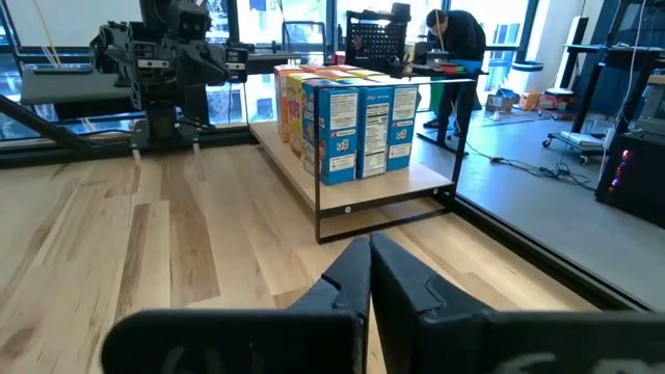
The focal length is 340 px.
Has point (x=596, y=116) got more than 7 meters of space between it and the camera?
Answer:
no
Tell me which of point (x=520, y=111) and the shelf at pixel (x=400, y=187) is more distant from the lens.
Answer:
point (x=520, y=111)
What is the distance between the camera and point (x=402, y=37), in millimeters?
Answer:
2471 millimeters
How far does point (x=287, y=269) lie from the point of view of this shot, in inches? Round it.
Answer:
14 inches
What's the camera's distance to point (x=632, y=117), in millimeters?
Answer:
2606 millimeters
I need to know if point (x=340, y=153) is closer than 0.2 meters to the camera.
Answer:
no
